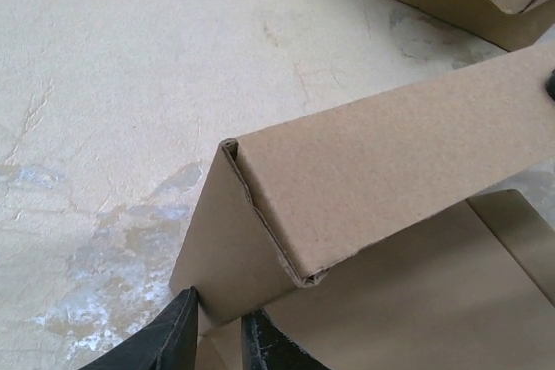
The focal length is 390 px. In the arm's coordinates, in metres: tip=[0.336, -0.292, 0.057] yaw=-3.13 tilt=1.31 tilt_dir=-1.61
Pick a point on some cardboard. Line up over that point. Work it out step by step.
Cardboard: at (302, 193)
Going straight down, the gripper lands at: (219, 303)
Error right in the picture ≈ 0.009 m
Error up in the picture ≈ 0.003 m
Picture right, in the arm's axes = (cos(yaw), sin(yaw)) = (cos(-3.13), sin(-3.13)) = (-1.000, -0.012)
Picture up, in the arm's axes = (-sin(yaw), cos(yaw)) = (0.012, -1.000)
Move = error right × picture right + error up × picture up = 0.009 × (-1.000, -0.012) + 0.003 × (0.012, -1.000) = (-0.009, -0.003) m
Goal = tip + move = (0.336, -0.292) + (-0.009, -0.003) = (0.327, -0.295) m
Distance to move = √((-0.009)² + (-0.003)²) = 0.009 m
Already lined up (within 0.02 m)? 0.009 < 0.02, so yes
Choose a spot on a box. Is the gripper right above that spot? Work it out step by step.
Box: at (511, 21)
Going straight down, the gripper lands at: (219, 303)
Error right in the picture ≈ 0.235 m
Error up in the picture ≈ 0.251 m
Picture right, in the arm's axes = (cos(yaw), sin(yaw)) = (cos(-3.13), sin(-3.13)) = (-1.000, -0.012)
Picture up, in the arm's axes = (-sin(yaw), cos(yaw)) = (0.012, -1.000)
Move = error right × picture right + error up × picture up = 0.235 × (-1.000, -0.012) + 0.251 × (0.012, -1.000) = (-0.232, -0.254) m
Goal = tip + move = (0.336, -0.292) + (-0.232, -0.254) = (0.104, -0.546) m
Distance to move = √((-0.232)² + (-0.254)²) = 0.344 m
Lined up (within 0.02 m)? 0.344 ≥ 0.02, so no
